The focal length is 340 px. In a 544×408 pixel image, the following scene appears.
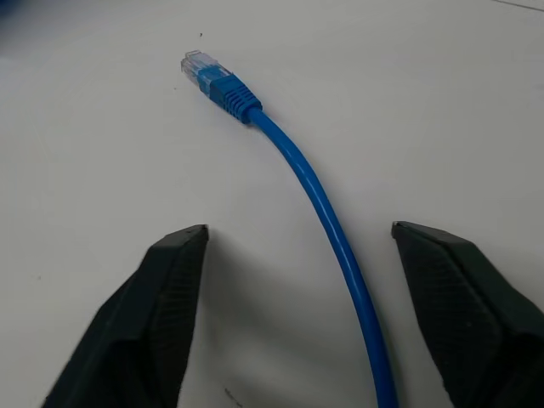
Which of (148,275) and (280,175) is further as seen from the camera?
(280,175)

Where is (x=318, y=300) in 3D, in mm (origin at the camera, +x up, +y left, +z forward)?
(-26, -14, 94)

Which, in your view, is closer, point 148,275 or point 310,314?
point 148,275

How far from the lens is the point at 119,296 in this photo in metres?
0.064

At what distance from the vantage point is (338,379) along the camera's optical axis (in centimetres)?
8.7

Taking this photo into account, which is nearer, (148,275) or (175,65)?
(148,275)

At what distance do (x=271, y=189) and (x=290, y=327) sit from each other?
0.044 m

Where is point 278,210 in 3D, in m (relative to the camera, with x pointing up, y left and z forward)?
(-0.001, -0.003, 0.107)

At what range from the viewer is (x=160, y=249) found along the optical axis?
75 millimetres

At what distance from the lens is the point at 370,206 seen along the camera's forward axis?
0.105 metres

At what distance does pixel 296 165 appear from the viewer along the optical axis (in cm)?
10.1

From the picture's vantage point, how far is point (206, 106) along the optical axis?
131 mm

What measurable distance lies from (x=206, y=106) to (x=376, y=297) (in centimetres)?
9.3

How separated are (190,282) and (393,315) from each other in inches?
2.15

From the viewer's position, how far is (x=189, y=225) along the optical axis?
10.6 cm

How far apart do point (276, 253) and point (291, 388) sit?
36 millimetres

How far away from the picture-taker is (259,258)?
100 millimetres
